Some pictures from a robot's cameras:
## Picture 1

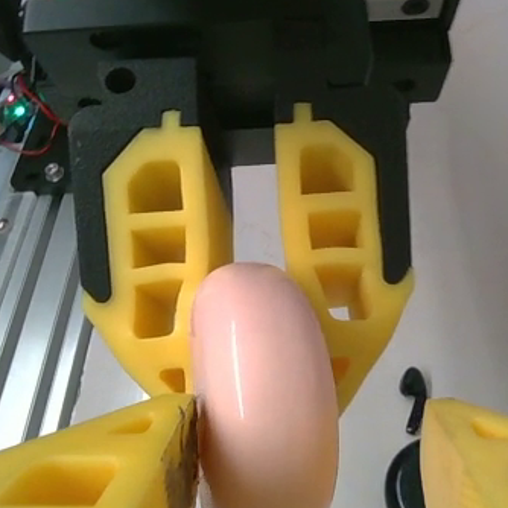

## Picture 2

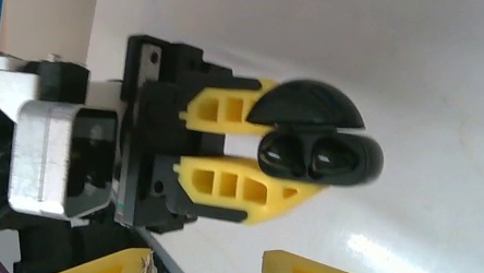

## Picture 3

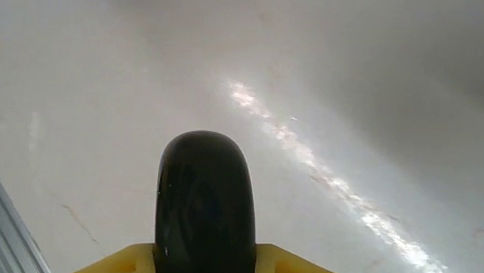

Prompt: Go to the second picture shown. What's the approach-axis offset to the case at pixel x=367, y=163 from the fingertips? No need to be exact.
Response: About 6 cm

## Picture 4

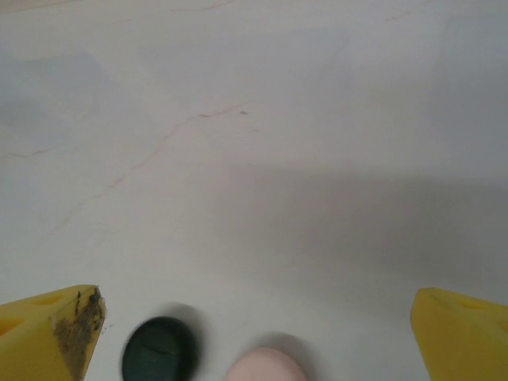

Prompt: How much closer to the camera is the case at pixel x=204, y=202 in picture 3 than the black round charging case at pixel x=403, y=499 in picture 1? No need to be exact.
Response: 18 cm

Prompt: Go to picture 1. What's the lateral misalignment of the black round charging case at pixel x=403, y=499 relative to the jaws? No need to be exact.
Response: 4 cm to the right

